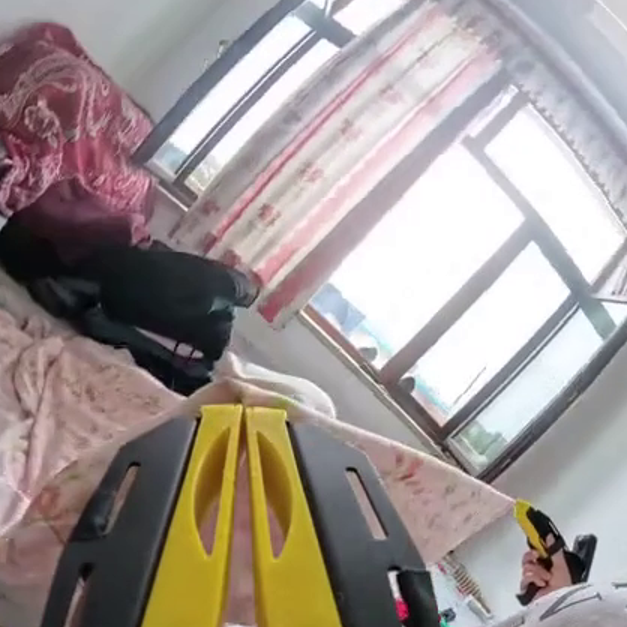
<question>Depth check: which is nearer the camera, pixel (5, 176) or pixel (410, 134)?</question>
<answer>pixel (5, 176)</answer>
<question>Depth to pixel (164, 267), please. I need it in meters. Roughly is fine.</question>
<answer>1.0</answer>
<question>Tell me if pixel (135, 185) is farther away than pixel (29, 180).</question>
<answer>yes</answer>
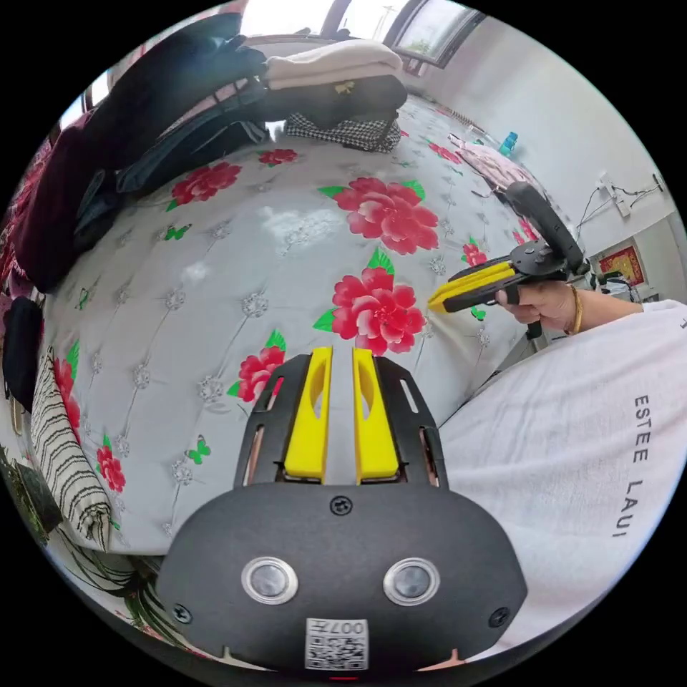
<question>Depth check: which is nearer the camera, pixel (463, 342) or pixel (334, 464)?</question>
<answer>pixel (334, 464)</answer>
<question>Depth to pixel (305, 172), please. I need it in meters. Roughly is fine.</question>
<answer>0.3</answer>
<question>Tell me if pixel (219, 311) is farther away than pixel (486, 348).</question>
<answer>no</answer>
